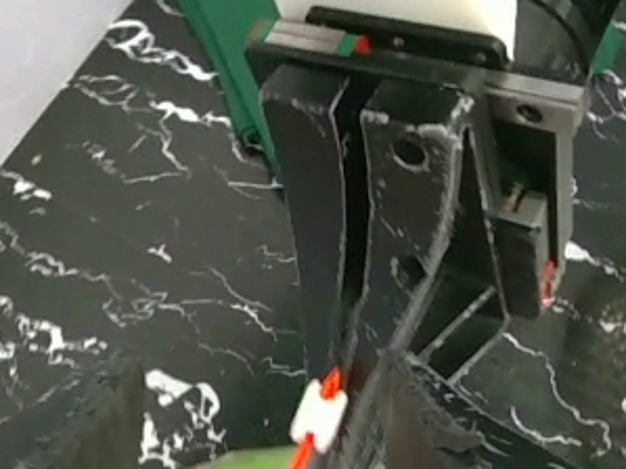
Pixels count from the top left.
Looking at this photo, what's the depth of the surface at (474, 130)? about 17.5 cm
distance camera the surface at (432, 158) about 17.3 cm
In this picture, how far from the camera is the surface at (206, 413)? about 45.8 cm
